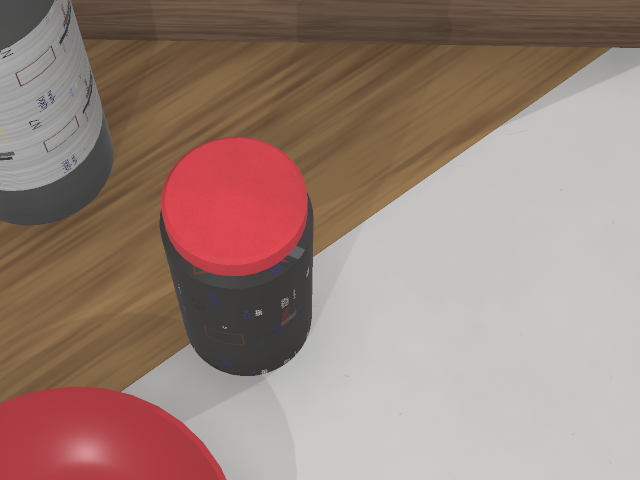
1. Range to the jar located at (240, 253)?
Roughly 45 cm.
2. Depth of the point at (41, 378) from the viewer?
Roughly 57 cm.
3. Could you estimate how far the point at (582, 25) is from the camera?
Roughly 65 cm.
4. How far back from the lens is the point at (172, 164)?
Roughly 63 cm.
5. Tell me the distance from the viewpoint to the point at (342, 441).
Roughly 55 cm.
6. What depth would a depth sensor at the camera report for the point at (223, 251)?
Roughly 45 cm.
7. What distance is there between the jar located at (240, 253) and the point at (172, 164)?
Roughly 19 cm.
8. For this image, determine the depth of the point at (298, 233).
Roughly 46 cm.
